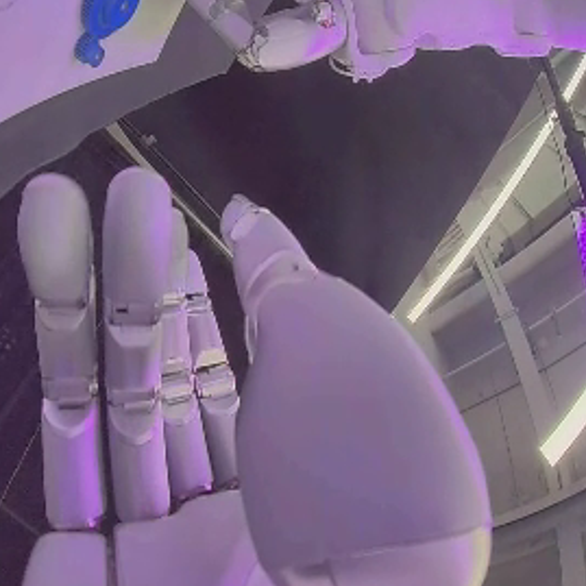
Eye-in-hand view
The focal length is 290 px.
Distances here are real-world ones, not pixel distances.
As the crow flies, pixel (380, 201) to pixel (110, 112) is 39.6 inches.
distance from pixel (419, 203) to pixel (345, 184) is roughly 12.8 inches
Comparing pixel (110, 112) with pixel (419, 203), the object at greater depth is pixel (419, 203).
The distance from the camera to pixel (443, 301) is 110.9 inches.
